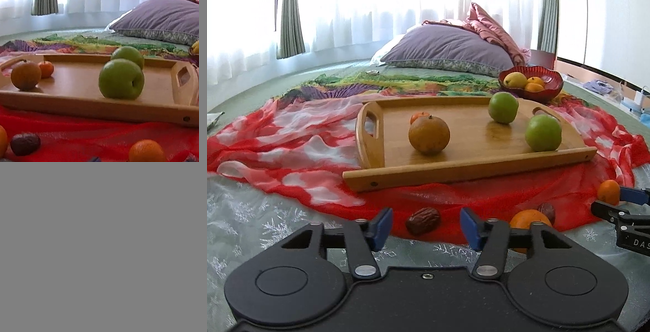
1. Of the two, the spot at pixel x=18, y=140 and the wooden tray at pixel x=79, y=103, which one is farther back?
The wooden tray at pixel x=79, y=103 is the more distant one.
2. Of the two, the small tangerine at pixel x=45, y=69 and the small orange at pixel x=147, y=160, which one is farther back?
The small tangerine is the more distant one.
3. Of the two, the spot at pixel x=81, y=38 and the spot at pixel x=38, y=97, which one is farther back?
The spot at pixel x=81, y=38 is the more distant one.
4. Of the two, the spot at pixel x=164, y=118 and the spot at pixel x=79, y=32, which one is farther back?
The spot at pixel x=79, y=32 is the more distant one.
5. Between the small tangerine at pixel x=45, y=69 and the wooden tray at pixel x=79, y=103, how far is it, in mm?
That's roughly 161 mm.
